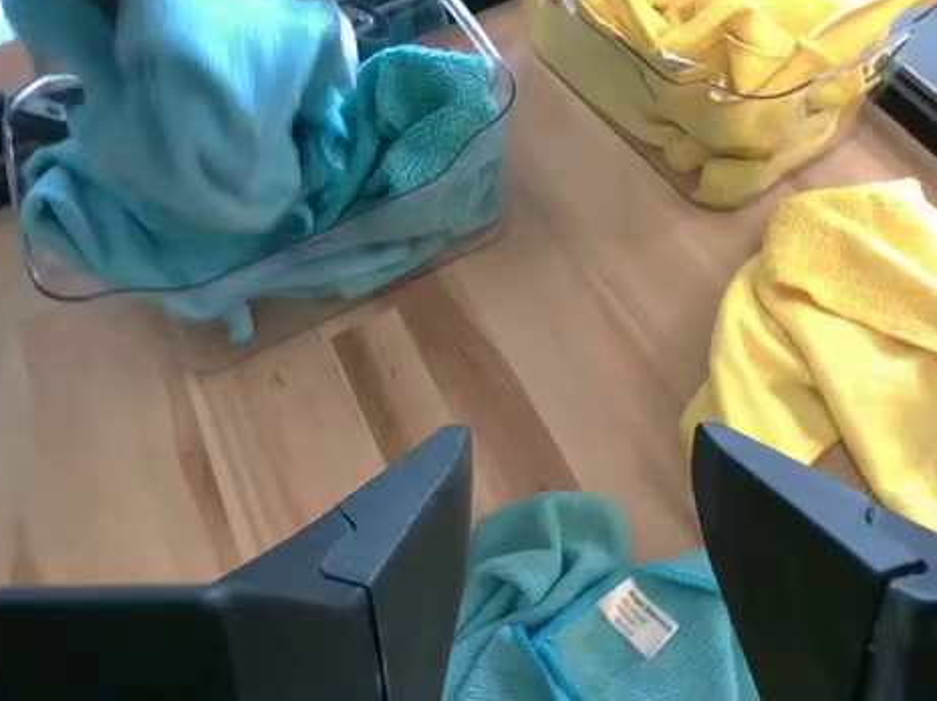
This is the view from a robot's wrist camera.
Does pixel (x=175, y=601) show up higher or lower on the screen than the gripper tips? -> Lower.
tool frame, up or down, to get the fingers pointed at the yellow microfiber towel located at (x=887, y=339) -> Down.
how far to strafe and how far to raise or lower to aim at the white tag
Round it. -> Right 0.03 meters, then down 0.17 meters.
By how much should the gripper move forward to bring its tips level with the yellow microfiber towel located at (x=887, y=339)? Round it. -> 0.24 meters.
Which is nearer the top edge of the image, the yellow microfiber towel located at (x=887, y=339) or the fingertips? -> The yellow microfiber towel located at (x=887, y=339).
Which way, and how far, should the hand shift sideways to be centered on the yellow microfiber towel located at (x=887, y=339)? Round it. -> Right 0.18 meters.
